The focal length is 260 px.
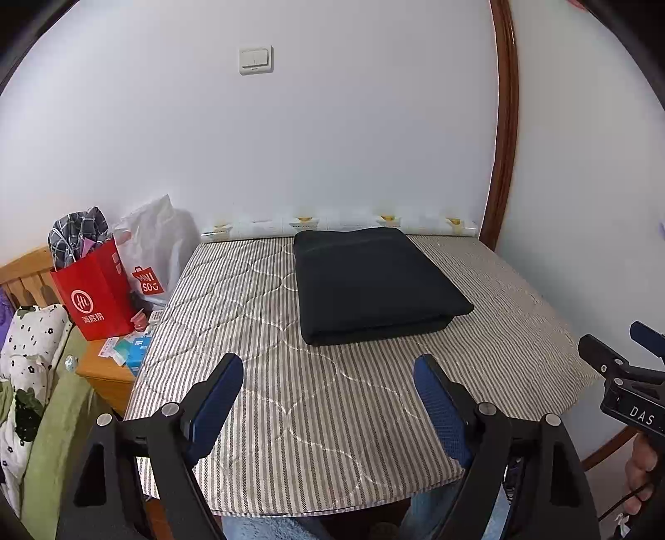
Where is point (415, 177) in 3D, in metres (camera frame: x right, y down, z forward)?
(0.270, -0.346, 0.711)

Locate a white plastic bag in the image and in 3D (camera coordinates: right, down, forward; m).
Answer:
[158,249], at (-0.472, -0.108, 0.591)

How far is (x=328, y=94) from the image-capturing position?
54.1 cm

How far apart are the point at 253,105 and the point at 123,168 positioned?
1.465 feet

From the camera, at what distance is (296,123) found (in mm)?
579

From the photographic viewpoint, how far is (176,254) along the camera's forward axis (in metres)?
0.644

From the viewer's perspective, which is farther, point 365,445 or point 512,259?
point 512,259

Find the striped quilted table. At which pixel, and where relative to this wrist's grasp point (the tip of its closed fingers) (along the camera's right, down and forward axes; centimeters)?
(270, 415), offset (-7.5, 12.8, 16.5)

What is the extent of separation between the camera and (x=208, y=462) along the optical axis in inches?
9.05

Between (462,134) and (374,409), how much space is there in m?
0.823

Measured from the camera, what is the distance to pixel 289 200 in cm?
70.4

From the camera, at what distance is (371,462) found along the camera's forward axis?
0.246 meters

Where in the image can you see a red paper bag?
(93, 291)

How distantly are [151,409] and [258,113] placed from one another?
27.40 inches

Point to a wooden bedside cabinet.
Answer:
[104, 374]

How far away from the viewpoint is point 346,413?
0.301 metres

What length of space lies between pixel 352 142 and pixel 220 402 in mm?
715

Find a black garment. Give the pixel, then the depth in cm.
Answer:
(373, 282), 42.4 cm

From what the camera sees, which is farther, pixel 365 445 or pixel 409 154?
pixel 409 154

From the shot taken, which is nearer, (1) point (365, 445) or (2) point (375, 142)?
(1) point (365, 445)

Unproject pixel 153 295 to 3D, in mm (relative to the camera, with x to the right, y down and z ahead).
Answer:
(-524, 21, 639)

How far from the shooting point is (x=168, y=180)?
23.42 inches
